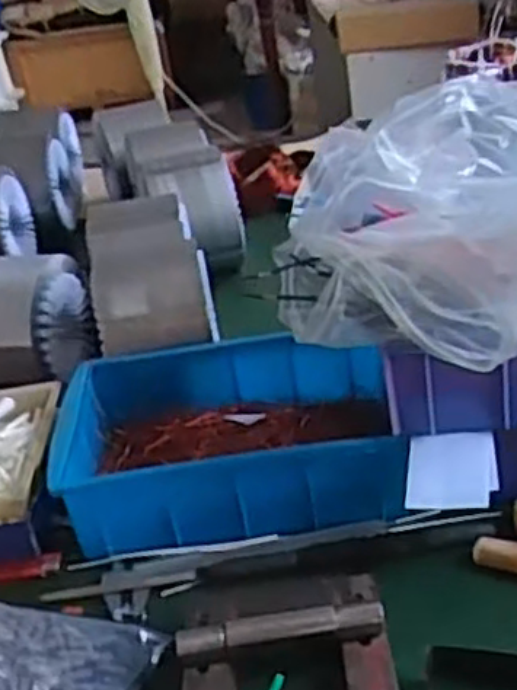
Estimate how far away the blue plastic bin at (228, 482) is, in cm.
82.2
